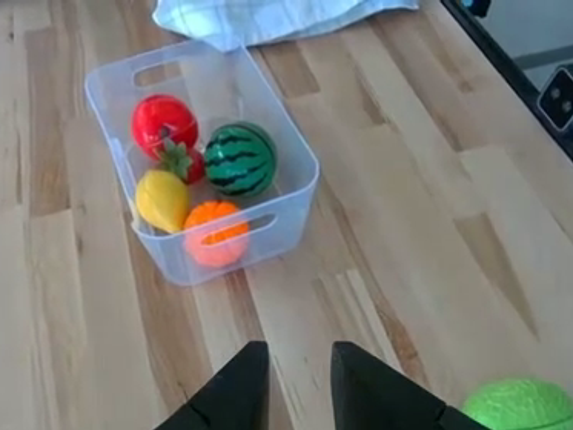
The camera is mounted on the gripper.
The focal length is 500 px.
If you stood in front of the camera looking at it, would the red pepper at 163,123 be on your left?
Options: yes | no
no
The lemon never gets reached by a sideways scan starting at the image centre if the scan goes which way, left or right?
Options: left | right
right
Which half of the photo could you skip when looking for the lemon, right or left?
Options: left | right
right
